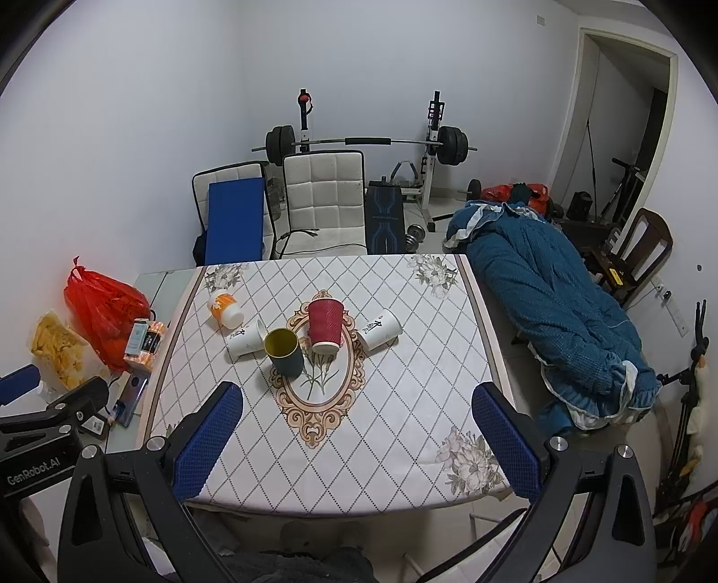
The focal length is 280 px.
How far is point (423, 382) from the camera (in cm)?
59.6
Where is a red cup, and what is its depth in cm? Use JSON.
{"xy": [327, 310], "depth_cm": 63.2}
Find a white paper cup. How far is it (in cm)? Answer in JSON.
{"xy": [385, 326], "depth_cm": 62.2}
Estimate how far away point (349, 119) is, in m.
1.94
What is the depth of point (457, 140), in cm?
171.3
